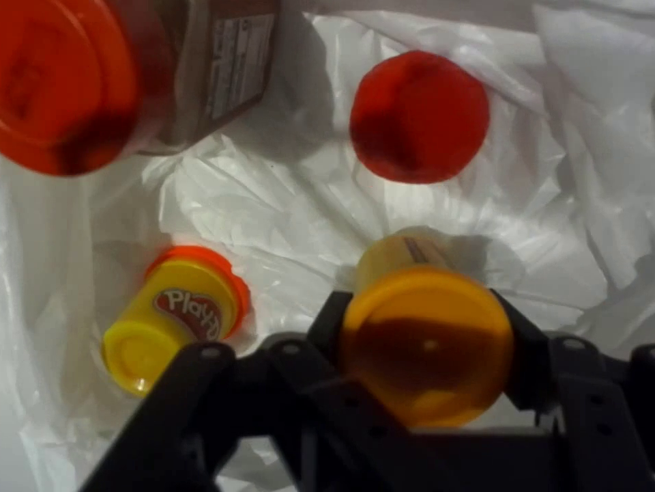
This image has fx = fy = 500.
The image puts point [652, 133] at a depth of 16 cm.
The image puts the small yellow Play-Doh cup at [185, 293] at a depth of 21 cm.
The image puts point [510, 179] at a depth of 19 cm.
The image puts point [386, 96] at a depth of 15 cm.
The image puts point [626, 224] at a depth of 19 cm.
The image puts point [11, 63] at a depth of 9 cm.
